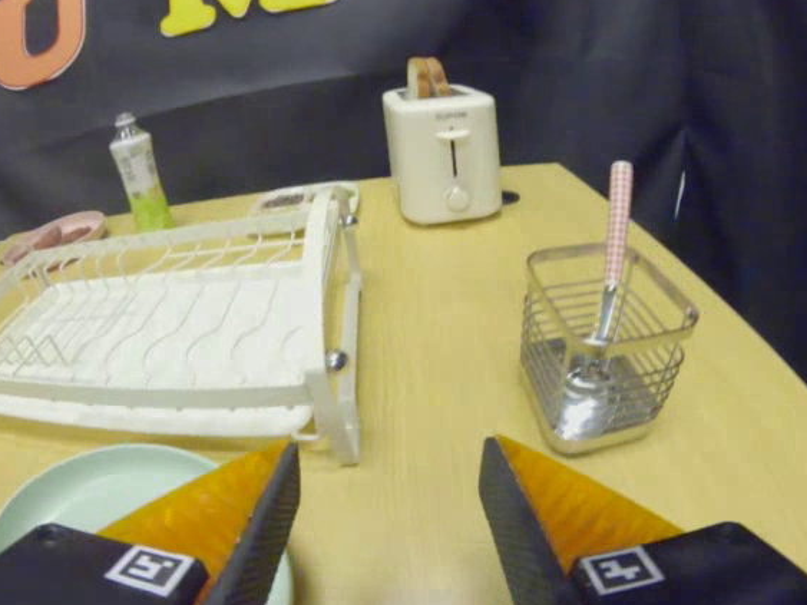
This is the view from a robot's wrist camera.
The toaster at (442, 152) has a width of 124 mm.
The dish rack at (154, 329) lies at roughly 382 mm from the camera.
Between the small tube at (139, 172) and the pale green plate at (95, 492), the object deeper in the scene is the small tube.
